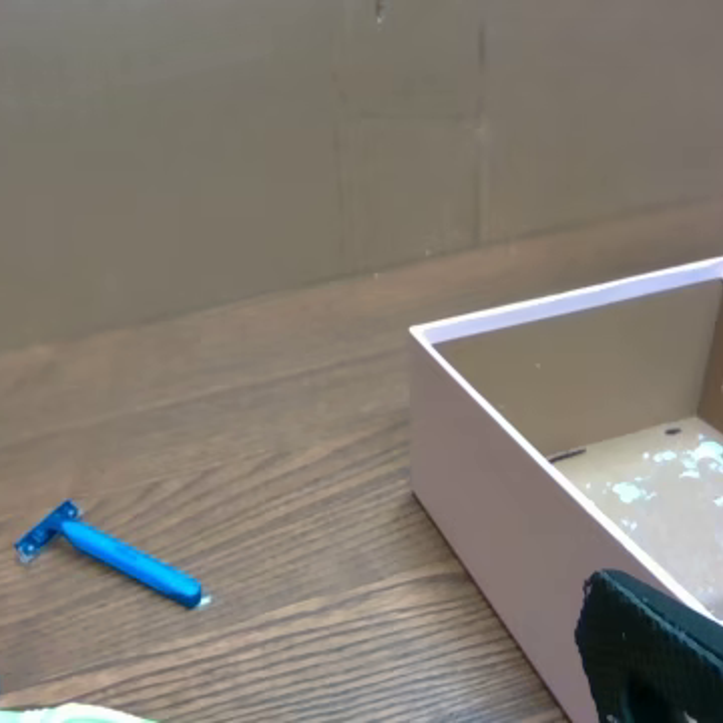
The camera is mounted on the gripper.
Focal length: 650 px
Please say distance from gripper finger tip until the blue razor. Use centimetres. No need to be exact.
Around 26 centimeters

